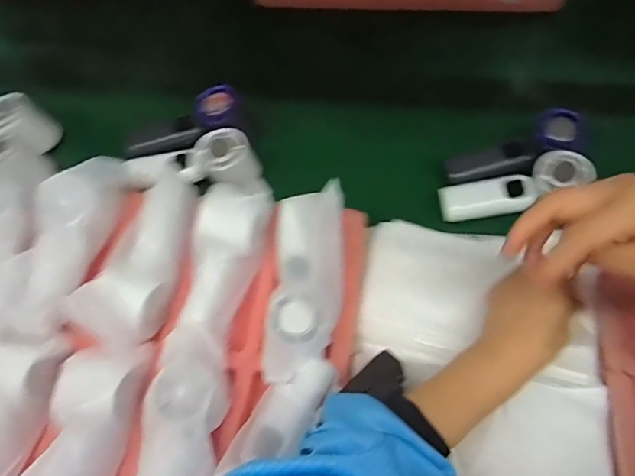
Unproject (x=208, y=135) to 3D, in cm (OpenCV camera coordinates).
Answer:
(-12.3, -11.7, 53.9)

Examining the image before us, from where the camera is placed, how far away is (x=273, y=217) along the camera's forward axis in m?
0.48

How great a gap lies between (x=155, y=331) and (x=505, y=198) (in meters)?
0.38

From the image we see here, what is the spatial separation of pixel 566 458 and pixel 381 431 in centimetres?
19.6

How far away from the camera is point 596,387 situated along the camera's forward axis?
40.5cm

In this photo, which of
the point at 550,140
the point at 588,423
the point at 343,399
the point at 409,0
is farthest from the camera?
the point at 409,0

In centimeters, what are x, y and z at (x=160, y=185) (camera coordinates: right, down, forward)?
(-15.8, -5.4, 48.4)

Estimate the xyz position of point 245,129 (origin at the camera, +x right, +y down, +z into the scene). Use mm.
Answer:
(-84, -129, 560)

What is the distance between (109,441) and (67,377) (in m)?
0.07

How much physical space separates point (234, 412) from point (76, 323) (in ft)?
0.55

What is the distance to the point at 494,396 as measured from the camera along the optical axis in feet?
1.24

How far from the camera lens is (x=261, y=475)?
312mm

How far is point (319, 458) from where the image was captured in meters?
0.31

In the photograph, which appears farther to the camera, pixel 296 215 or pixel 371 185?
pixel 371 185

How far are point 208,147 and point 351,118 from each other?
0.566 ft

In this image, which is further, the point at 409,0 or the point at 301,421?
the point at 409,0

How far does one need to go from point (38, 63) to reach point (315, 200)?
58.7cm

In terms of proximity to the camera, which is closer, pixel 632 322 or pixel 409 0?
pixel 632 322

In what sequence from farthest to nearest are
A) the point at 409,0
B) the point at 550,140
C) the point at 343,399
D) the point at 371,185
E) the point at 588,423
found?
the point at 409,0, the point at 371,185, the point at 550,140, the point at 588,423, the point at 343,399

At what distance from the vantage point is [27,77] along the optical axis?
0.78m

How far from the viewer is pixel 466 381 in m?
0.38

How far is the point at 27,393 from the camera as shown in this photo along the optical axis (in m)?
0.43

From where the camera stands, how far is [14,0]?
75.8 cm
